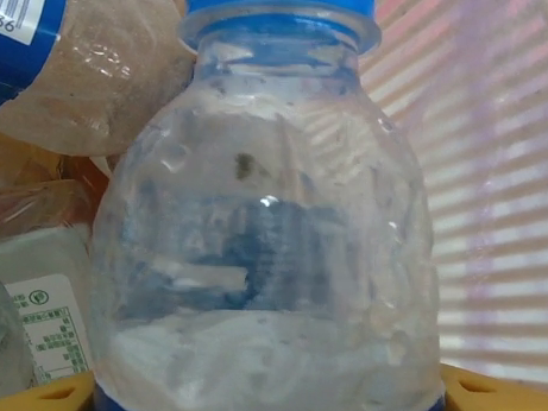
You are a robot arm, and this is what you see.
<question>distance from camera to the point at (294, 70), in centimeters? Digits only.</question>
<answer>7.4</answer>
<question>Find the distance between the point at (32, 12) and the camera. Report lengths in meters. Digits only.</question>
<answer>0.099</answer>
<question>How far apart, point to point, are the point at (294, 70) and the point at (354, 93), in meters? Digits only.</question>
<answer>0.011</answer>
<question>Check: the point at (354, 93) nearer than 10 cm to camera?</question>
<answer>yes</answer>
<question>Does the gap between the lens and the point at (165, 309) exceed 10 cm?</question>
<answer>no</answer>
